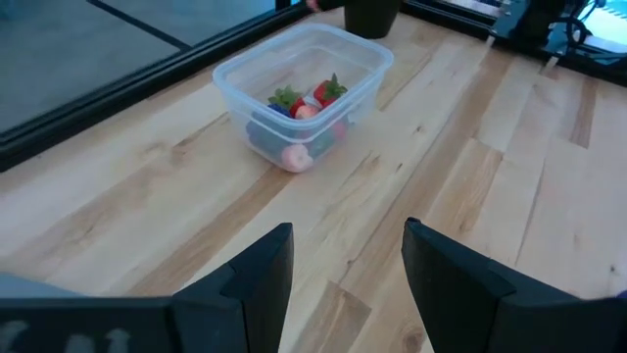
Would a move to the left bring the gripper in line with the tupperware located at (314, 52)? Return a boolean.

True

How far forward along the approach axis does the tupperware sit relative to the gripper's fingertips? Don't use digits.

Thirty-three centimetres.

From the camera, how far is the strawberry located at (329, 89)? Don't use digits.

Thirty-nine centimetres.

